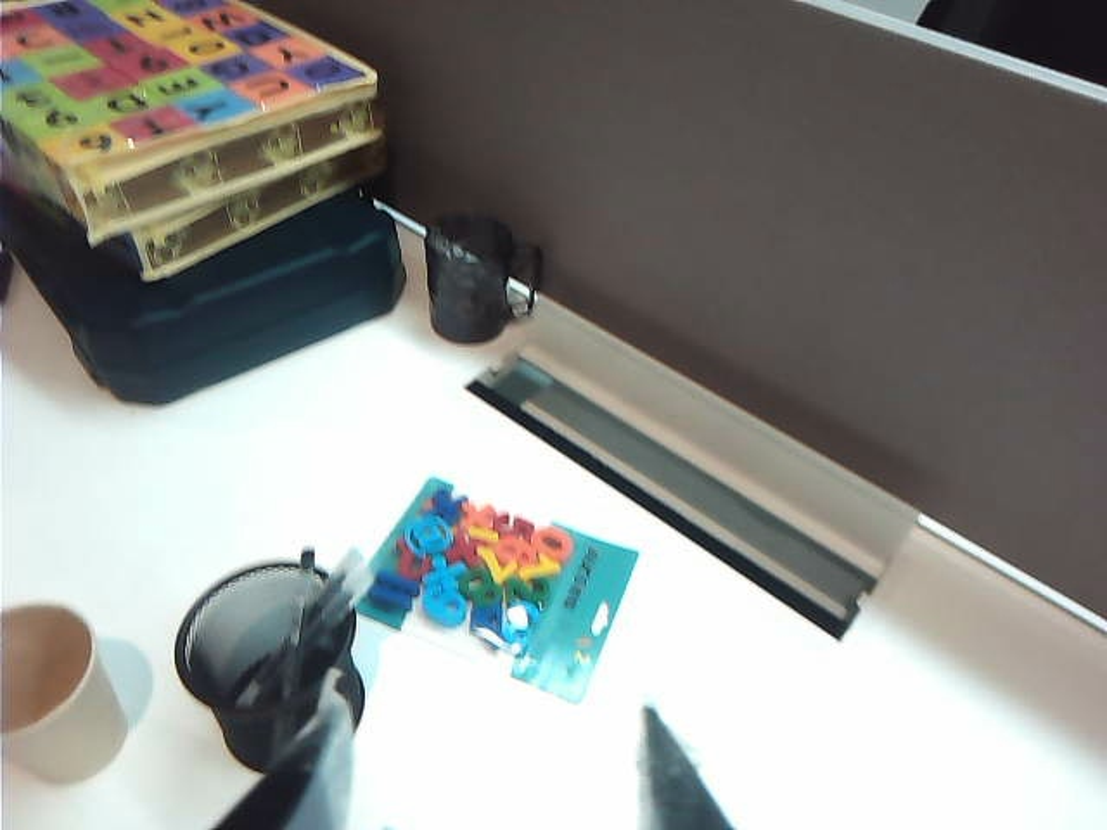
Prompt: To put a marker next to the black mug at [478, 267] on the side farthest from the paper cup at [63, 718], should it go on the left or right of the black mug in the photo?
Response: right

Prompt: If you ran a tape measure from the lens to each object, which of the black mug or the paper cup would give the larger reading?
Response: the black mug

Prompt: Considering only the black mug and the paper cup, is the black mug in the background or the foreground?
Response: the background

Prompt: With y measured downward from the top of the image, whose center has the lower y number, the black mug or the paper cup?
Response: the black mug

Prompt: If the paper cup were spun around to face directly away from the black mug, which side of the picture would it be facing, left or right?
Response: left

